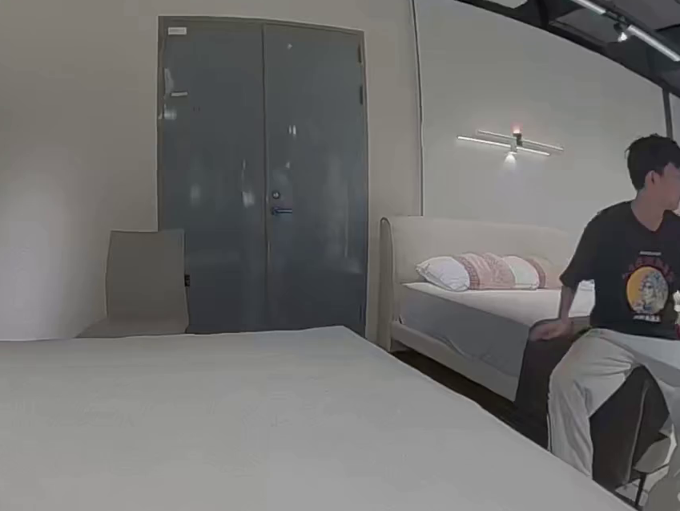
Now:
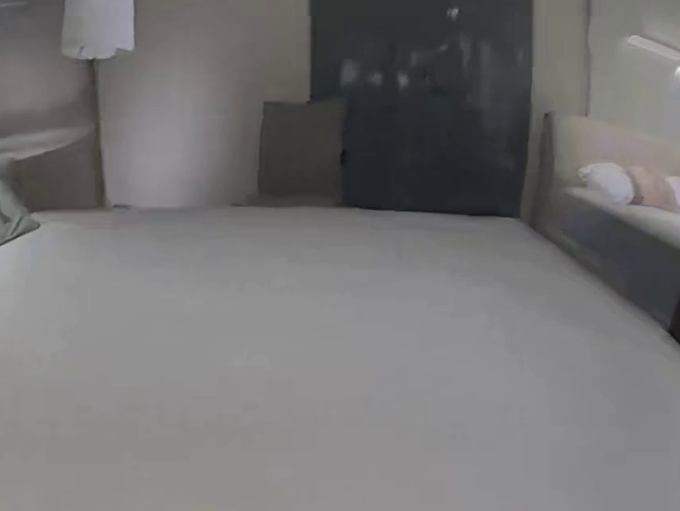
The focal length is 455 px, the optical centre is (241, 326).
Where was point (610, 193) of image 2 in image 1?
[448, 282]
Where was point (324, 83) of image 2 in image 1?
[173, 209]
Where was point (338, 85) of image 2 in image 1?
[186, 210]
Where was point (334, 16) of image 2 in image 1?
[181, 145]
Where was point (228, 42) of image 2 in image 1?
[82, 172]
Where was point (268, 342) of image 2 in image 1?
[95, 465]
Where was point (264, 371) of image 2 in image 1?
[89, 491]
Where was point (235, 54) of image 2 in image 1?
[88, 184]
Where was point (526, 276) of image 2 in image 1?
[345, 378]
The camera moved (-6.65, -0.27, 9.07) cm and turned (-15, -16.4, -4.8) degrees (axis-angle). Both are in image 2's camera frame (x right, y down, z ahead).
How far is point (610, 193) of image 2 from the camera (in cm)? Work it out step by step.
Same point in image 1: (448, 282)
Lens distortion: too large to triangulate
Depth by eye ≈ 192.4 cm
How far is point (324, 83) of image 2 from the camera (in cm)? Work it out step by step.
Same point in image 1: (173, 209)
Lens distortion: too large to triangulate
Depth by eye ≈ 248.1 cm
